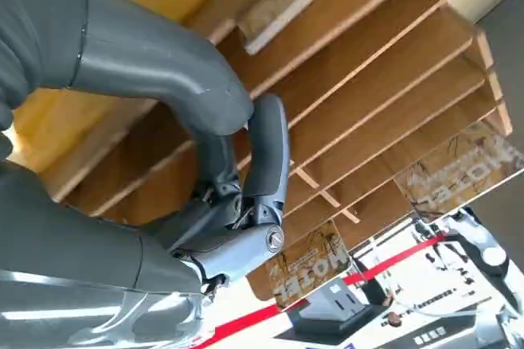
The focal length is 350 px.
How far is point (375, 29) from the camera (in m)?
0.160
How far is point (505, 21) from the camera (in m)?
0.334
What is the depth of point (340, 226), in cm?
24.0
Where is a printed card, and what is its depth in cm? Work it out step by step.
Position in the image: (303, 265)
Opposite edges: (271, 288), (342, 241)
Size in the image = √((342 - 271)² + (288 - 241)²) = 85 px
Real size ≈ 5.6 cm
Depth = focal length · real size / size in the image = 350 · 5.6 / 85 = 23.1 cm
